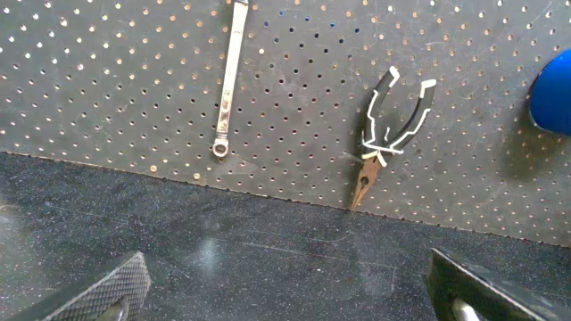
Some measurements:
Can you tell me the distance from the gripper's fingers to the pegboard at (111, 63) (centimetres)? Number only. 29.8
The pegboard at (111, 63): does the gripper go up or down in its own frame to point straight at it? up
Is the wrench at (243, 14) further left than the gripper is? Yes.
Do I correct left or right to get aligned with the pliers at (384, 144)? right
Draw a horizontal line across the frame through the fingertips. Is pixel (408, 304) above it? No.
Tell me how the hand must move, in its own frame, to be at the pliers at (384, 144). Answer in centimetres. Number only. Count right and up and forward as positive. (10.5, -5.8, 24.5)
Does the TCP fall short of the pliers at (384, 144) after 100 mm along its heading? Yes.
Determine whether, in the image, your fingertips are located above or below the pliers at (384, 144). Below.
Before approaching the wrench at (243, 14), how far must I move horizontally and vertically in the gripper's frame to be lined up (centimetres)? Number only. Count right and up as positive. (-5.0, 7.7)
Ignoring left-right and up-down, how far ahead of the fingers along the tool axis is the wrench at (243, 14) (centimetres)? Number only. 23.0
